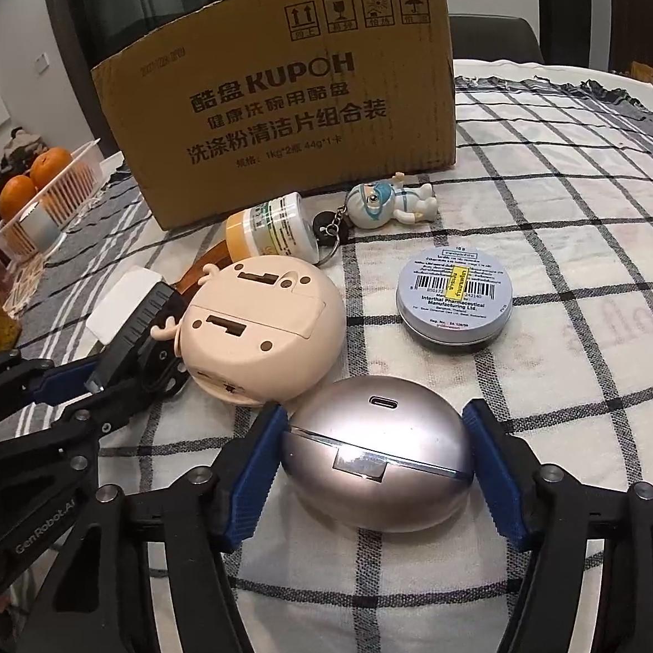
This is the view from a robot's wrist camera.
- Does the width of the round tin near column 453, row 293 fall short of 21 millimeters? (Y/N)
- N
- Imagine someone sliding the round tin near column 453, row 293 over to the cardboard box near column 317, row 79. Right or left, in the image?
- left
- If the smooth silver oval case near column 376, row 451 were slid to the round tin near column 453, row 293, which way would it move in the image, down or up?
- up
- To end up at the smooth silver oval case near column 376, row 451, does the cardboard box near column 317, row 79 have to move farther from the camera or closer to it?
- closer
- With respect to the camera, is the smooth silver oval case near column 376, row 451 moved farther or closer when it's brought to the round tin near column 453, row 293?
- farther
